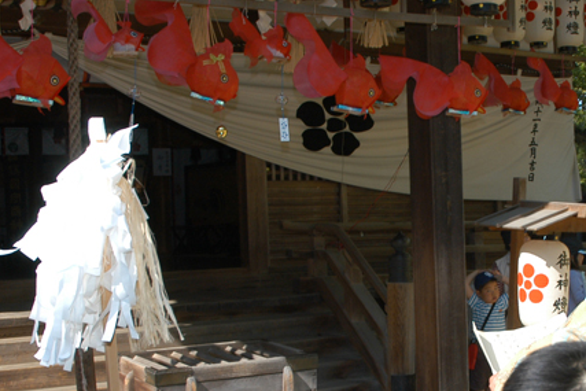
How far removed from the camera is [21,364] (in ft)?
24.2

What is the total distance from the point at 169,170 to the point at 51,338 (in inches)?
353

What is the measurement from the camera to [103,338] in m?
2.86

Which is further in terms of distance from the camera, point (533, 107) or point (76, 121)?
point (533, 107)

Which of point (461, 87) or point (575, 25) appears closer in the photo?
point (461, 87)

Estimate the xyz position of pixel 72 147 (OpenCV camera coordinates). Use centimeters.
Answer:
(-108, -23, 462)

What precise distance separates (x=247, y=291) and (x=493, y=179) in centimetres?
324

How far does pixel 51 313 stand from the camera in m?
2.83

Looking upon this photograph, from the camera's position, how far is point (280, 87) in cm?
872

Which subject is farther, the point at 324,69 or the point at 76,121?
the point at 324,69

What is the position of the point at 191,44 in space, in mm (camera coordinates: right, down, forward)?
(-643, -974, 6040)

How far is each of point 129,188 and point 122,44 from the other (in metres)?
3.25

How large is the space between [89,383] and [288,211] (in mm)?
4197

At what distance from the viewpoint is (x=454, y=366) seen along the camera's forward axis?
6.82 m

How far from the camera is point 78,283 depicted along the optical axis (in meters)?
2.80

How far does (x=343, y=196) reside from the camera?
10.1 m

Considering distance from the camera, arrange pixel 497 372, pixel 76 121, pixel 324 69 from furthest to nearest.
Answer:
pixel 324 69 → pixel 76 121 → pixel 497 372

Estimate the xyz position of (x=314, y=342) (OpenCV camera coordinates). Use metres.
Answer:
(0.20, 1.37, 8.15)

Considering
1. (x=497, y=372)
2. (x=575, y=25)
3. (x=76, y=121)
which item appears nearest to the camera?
(x=497, y=372)

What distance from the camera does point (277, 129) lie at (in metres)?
8.92

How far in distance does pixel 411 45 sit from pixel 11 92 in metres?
3.11

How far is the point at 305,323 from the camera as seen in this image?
334 inches

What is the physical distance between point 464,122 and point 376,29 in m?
3.14
